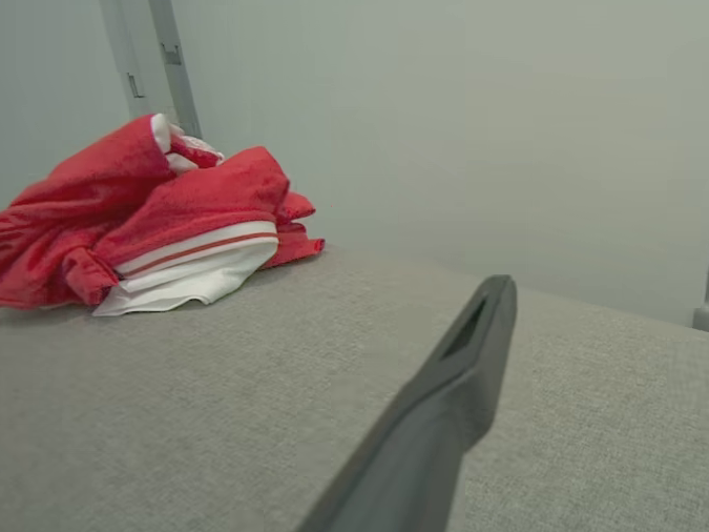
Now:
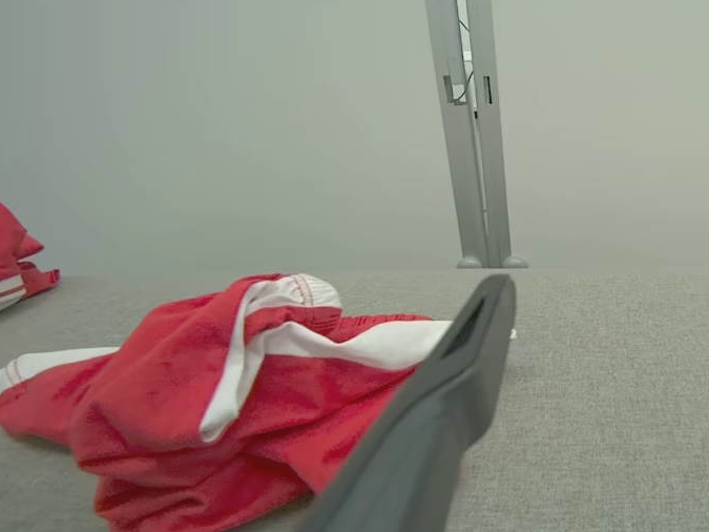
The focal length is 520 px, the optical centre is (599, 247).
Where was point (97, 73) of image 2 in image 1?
[395, 47]
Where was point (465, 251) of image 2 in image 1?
out of view
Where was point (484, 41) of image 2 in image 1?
out of view
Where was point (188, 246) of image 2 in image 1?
[435, 227]
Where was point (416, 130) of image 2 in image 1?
[690, 151]
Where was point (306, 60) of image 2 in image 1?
[591, 58]
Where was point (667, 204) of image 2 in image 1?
out of view
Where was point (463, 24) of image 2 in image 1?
out of view
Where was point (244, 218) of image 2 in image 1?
[490, 211]
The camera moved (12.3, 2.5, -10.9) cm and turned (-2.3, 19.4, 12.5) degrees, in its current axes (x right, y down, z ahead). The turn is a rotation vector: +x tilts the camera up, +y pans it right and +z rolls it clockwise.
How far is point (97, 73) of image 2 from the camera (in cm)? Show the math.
Same point in image 1: (395, 47)
Lens distortion: too large to triangulate
Depth by eye: about 67.5 cm
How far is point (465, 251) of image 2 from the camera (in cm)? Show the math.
Same point in image 1: out of view, so can't triangulate
Depth by eye: about 78.4 cm
